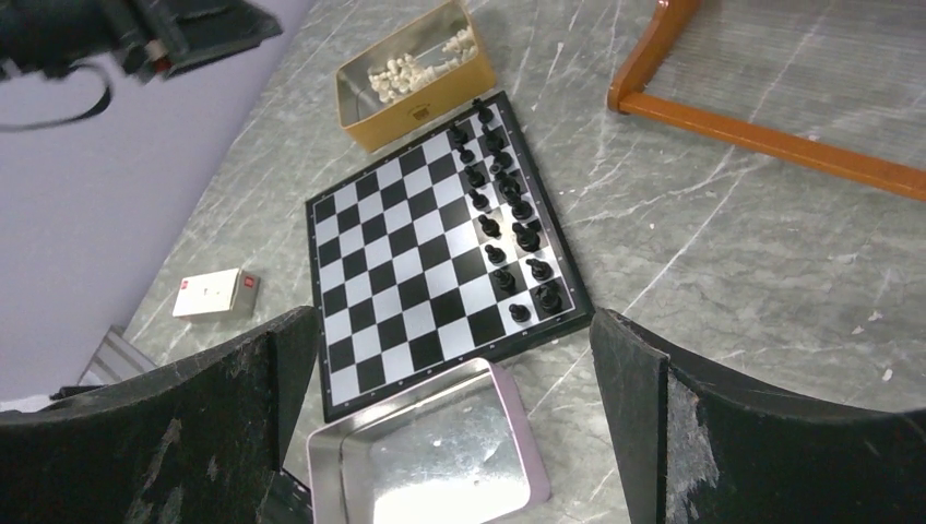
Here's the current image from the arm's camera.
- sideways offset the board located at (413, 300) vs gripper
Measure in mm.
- 53 mm to the left
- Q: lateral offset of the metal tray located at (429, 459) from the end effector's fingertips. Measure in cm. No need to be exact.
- 3 cm to the left
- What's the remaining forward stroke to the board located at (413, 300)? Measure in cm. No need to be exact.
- 19 cm
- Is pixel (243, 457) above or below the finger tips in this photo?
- below
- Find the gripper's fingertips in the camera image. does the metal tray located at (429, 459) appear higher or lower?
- lower
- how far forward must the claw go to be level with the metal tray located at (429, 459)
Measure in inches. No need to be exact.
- 2 in
